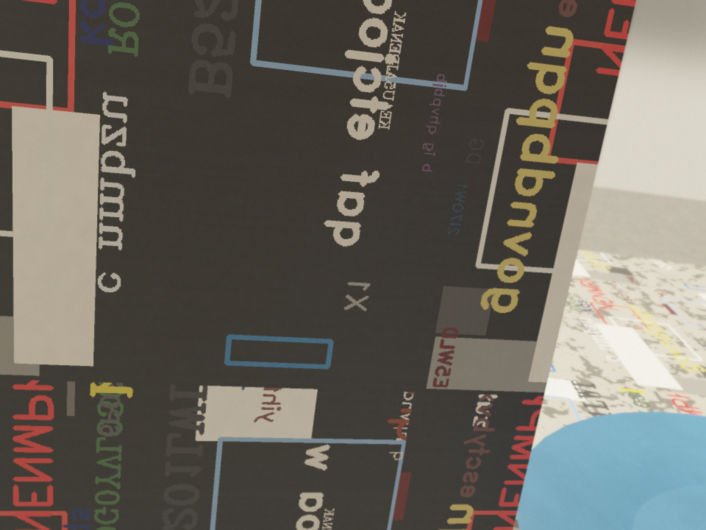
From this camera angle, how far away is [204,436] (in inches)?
10.22

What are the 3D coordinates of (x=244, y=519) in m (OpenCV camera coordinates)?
(-0.038, 0.089, 0.273)

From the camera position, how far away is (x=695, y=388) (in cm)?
54.3

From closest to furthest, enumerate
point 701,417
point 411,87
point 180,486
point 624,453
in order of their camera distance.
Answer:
1. point 411,87
2. point 180,486
3. point 624,453
4. point 701,417

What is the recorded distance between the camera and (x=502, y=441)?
28.1 cm

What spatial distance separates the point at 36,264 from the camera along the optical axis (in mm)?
230

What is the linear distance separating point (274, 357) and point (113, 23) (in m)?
0.112

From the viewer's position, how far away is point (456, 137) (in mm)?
240

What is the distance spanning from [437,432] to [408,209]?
0.083 m

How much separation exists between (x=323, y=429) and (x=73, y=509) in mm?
87

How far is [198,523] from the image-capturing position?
0.270m

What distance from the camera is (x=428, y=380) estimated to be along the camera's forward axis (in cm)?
26.7

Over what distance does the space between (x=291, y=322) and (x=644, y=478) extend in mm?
251

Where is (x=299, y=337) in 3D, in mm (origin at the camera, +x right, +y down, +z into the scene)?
(-17, 23, 253)

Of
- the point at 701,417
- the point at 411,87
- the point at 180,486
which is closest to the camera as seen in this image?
the point at 411,87

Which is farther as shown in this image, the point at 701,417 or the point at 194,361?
the point at 701,417

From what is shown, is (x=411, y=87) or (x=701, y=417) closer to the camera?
(x=411, y=87)

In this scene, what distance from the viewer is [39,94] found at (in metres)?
0.215

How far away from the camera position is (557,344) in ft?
1.923

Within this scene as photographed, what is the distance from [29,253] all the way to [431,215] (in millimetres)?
122

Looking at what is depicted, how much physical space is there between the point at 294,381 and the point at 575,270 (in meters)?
0.569

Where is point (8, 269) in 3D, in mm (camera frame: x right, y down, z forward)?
(-101, 1, 229)

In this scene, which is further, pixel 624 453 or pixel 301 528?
pixel 624 453
